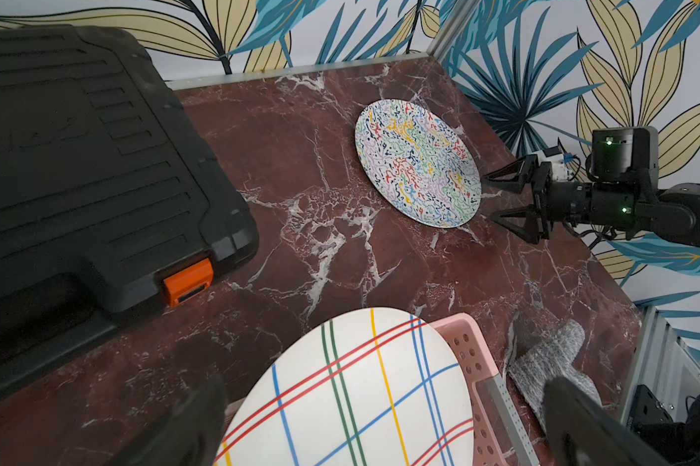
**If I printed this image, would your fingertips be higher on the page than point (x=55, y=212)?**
no

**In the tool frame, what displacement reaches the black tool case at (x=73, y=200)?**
left by 9.3 inches, down by 1.0 inches and forward by 6.5 inches

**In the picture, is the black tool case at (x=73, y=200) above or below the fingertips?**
above

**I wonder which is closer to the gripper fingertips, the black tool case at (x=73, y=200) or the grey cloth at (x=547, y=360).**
the black tool case

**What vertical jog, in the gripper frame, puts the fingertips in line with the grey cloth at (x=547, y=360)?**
down by 11.0 inches

